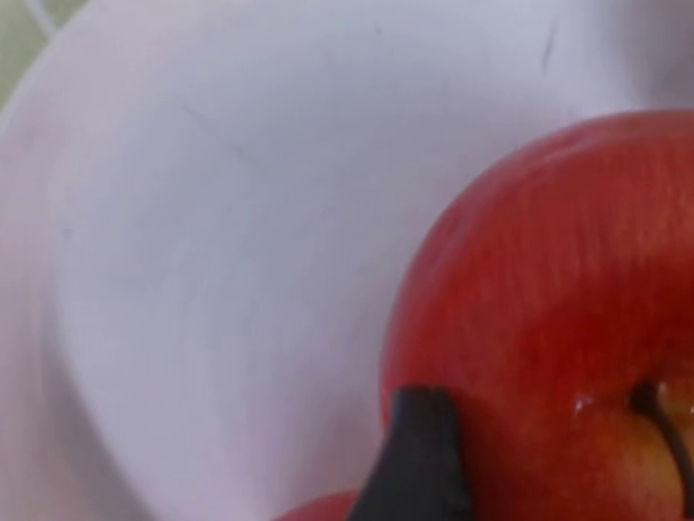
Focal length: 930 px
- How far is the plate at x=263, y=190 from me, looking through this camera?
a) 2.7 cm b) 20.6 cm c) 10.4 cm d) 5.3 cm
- b
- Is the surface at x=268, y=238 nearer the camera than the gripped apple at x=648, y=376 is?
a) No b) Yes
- a
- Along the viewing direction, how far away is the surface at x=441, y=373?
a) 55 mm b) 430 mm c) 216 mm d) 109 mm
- d
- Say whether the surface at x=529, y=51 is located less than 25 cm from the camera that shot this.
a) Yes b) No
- a
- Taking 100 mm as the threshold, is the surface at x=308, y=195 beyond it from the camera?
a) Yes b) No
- a
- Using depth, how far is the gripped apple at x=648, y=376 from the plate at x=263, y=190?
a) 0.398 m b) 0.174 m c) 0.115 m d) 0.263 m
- c
